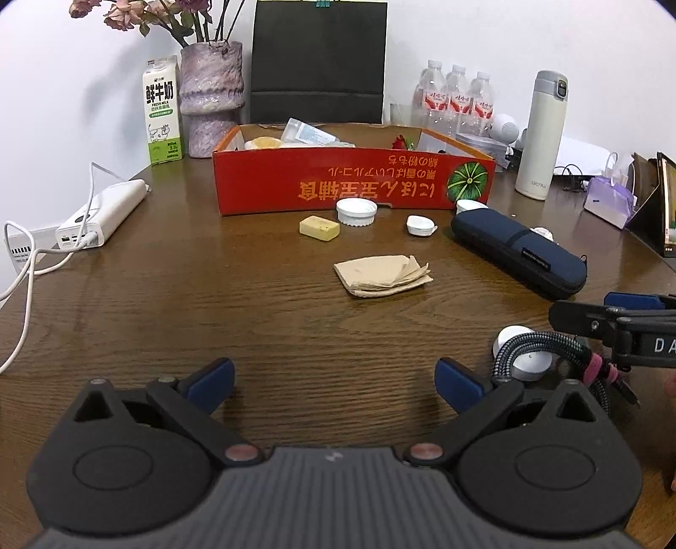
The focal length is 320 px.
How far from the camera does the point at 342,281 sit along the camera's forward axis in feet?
0.74

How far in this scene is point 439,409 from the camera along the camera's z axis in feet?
0.48

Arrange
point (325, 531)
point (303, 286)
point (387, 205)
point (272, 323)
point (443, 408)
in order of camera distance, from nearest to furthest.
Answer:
point (325, 531) < point (443, 408) < point (272, 323) < point (303, 286) < point (387, 205)

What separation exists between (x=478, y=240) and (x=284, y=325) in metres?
0.18

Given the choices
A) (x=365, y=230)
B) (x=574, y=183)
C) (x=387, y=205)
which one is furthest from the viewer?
(x=574, y=183)

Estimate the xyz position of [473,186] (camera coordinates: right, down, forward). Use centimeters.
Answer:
(16.5, -11.7, 34.5)

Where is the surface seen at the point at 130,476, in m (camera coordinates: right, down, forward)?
(-0.040, 0.038, 0.043)

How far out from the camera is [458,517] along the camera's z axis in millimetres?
40

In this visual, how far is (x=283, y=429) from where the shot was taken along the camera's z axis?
0.13 metres

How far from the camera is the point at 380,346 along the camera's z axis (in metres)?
0.18

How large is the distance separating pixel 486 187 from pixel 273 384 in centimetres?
33.8

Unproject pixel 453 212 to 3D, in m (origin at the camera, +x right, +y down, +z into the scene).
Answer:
(0.142, -0.086, 0.358)

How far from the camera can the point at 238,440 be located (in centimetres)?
6.4

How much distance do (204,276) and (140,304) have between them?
0.06m

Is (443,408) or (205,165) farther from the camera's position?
(205,165)

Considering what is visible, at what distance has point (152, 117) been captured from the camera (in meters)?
0.49

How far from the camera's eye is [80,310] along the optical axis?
188 mm

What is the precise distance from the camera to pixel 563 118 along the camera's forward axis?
1.213 feet

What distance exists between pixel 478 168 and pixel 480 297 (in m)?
0.19

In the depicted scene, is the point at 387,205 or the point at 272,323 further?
the point at 387,205

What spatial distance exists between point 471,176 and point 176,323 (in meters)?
0.34

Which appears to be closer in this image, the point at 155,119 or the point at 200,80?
the point at 200,80

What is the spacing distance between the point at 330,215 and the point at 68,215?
844 mm
